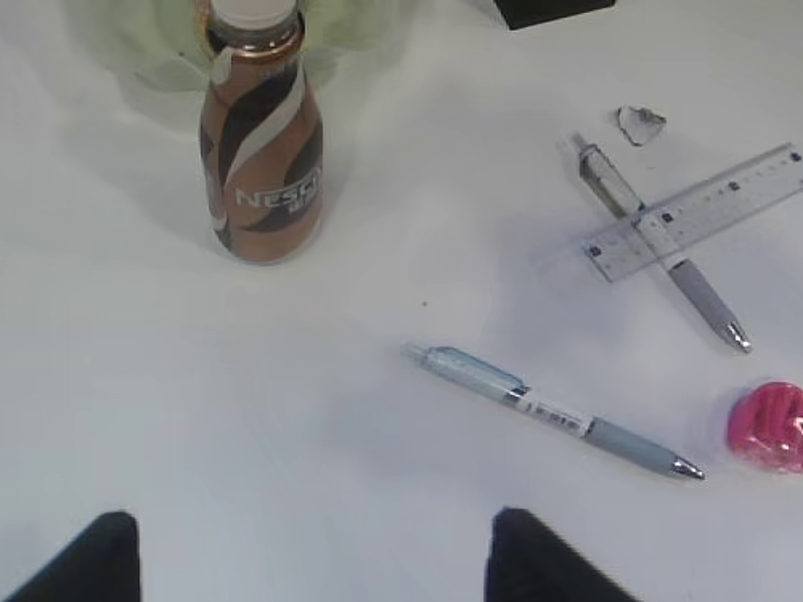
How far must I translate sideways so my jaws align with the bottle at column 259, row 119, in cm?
From here, 2.0 centimeters left.
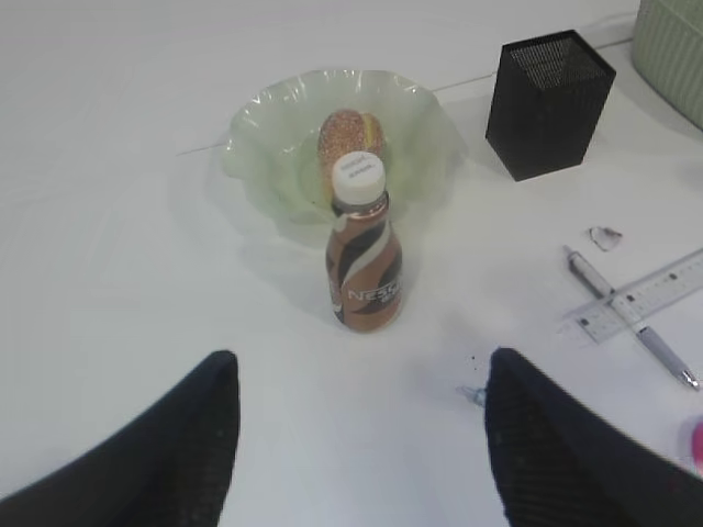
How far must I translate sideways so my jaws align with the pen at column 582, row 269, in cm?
From here, 19.0 centimeters right.
